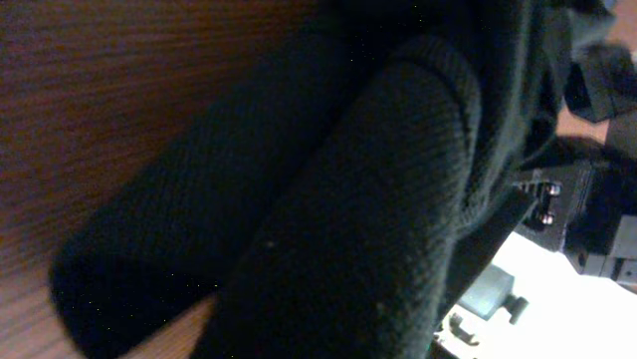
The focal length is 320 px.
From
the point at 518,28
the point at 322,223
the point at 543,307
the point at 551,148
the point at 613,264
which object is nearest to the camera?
the point at 322,223

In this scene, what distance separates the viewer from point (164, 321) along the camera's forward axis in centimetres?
6.6

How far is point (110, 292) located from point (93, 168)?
24 millimetres

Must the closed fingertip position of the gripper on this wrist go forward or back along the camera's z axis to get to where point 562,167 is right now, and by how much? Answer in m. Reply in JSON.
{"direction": "forward", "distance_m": 0.104}

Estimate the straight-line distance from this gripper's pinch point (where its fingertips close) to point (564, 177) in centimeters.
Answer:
19.1

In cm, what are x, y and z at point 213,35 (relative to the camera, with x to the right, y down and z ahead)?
(-2.3, -3.1, 6.8)

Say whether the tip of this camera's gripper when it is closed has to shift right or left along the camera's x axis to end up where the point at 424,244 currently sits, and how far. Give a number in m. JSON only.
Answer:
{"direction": "right", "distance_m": 0.020}

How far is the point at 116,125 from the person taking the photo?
6.1 centimetres

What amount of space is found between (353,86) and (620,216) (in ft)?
0.645

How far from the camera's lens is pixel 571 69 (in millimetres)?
207

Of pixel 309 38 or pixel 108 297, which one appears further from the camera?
pixel 309 38

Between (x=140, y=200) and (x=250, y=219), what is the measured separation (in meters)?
0.022

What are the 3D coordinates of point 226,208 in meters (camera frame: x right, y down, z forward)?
(-0.019, 0.006, 0.067)

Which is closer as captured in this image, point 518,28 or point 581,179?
point 518,28

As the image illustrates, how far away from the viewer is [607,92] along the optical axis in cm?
19.0

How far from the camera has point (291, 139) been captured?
0.075m

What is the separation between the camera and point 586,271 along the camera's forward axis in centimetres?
19.4

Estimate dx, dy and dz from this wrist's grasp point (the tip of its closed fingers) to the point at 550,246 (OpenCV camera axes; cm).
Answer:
(15.4, 1.0, 11.8)

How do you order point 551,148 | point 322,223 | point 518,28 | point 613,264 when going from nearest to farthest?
point 322,223 → point 518,28 → point 613,264 → point 551,148

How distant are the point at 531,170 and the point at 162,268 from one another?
0.745 ft

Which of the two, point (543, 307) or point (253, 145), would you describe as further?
point (543, 307)

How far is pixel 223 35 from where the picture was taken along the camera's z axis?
7.0cm

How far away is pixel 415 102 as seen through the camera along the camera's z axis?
0.067m

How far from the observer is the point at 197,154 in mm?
70

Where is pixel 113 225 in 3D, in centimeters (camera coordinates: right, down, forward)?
(-4.0, 0.9, 6.2)
